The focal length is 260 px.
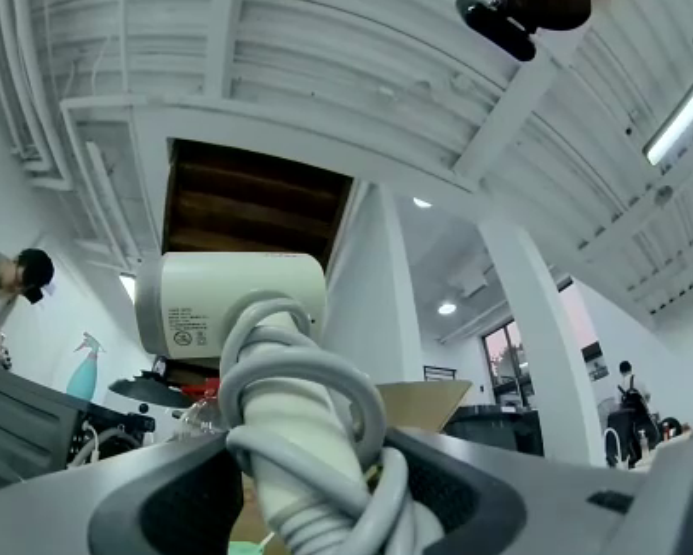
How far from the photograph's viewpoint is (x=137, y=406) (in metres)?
0.948

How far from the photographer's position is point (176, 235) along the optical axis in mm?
1668

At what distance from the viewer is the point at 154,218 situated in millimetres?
1755

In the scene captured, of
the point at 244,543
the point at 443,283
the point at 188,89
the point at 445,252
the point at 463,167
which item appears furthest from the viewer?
the point at 443,283

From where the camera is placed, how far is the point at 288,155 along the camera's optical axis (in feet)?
4.925

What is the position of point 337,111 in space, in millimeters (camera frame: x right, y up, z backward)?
(-30, 1070, -1537)

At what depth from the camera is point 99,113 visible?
1078 millimetres

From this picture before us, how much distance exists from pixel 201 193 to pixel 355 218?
3.903 feet

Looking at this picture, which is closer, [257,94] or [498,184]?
[257,94]

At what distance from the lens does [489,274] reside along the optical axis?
17.967 ft

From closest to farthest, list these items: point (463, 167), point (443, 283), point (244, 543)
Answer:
point (244, 543) < point (463, 167) < point (443, 283)

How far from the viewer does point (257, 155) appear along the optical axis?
1773 mm

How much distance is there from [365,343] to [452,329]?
665.6 cm

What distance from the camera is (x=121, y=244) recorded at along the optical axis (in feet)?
6.437

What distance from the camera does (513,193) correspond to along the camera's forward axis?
1989 millimetres

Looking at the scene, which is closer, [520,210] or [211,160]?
[211,160]

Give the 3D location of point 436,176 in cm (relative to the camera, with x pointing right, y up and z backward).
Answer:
(59.2, 66.1, -163.3)

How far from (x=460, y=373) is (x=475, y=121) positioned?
21.178 ft

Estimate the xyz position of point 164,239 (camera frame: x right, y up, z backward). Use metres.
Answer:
(-1.299, 0.309, -1.589)

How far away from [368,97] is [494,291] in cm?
581.6

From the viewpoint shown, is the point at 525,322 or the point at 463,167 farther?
the point at 463,167

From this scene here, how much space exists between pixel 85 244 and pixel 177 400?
7.014ft

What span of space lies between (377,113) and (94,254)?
301.4 centimetres
